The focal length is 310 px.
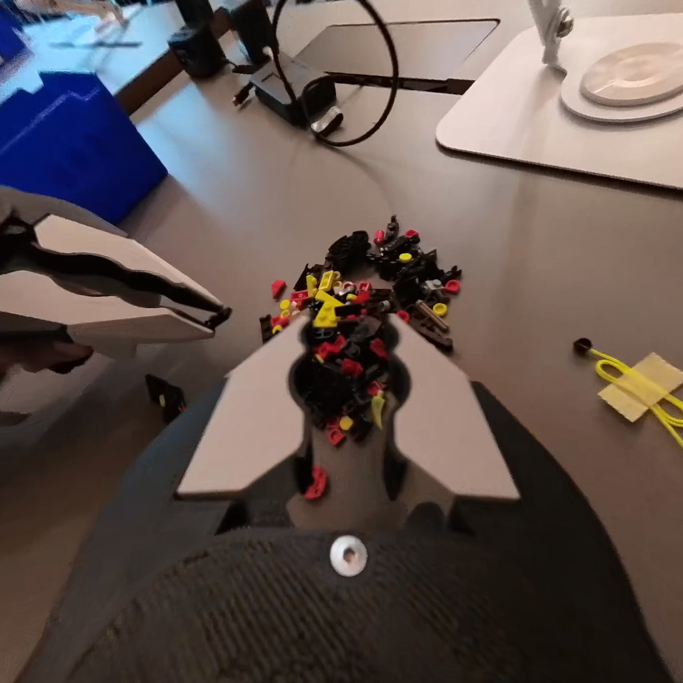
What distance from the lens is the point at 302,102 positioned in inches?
12.46

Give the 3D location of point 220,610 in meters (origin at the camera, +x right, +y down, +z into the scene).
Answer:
(-0.017, 0.038, 0.044)

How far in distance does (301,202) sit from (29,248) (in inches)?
7.32

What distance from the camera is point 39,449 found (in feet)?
0.822

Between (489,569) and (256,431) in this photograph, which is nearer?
(489,569)

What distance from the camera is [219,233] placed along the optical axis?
300mm

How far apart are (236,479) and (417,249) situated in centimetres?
18.2

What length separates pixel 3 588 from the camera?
0.204m

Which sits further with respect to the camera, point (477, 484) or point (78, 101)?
point (78, 101)

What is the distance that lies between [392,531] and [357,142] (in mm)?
312

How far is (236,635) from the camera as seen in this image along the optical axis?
42mm

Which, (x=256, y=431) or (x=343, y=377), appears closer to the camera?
(x=256, y=431)

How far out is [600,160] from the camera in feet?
0.614

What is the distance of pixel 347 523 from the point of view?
151 mm

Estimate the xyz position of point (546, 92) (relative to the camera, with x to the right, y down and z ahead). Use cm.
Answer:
(15.6, -19.0, 23.0)

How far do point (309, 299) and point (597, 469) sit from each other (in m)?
0.179

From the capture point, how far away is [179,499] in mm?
63

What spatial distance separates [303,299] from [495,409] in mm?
159

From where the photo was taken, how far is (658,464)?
0.120 metres

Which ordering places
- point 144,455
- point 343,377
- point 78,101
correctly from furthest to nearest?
point 78,101 → point 343,377 → point 144,455

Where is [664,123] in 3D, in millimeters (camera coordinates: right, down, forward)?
(199, -134, 183)

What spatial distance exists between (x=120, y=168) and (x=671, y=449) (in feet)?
1.656

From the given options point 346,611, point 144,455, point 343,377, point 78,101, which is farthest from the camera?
point 78,101
